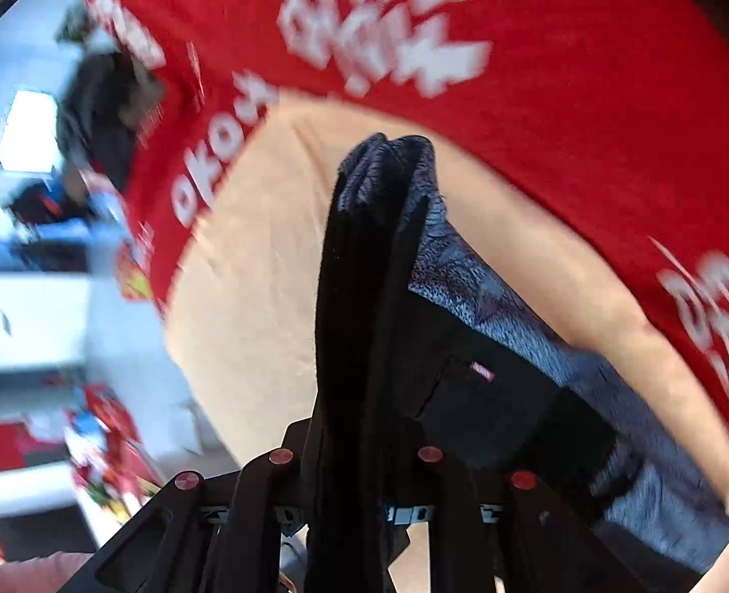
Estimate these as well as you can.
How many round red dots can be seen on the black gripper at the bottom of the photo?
There are four round red dots on the gripper.

Looking at this photo, is the small red label at 481,372 or pixel 411,466 farther from where the picture was taken? Reply in plain English.
The small red label at 481,372 is deeper.

Let me know the depth of pixel 563,178. (in meters) Reply in plain English.
It's about 0.170m away.

the depth at pixel 488,234? (in meters) Reply in plain English.
0.249m or so.

What's the camera depth reading for pixel 569,132? (in meters) Reply in plain English.
It's 0.130m away.

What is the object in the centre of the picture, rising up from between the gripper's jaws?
It is a piece of dark cloth, black with a bluish patterned side.

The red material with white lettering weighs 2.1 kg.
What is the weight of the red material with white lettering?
The red material with white lettering weighs 2.1 kg.

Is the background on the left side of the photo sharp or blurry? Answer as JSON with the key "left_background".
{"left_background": "blurry"}

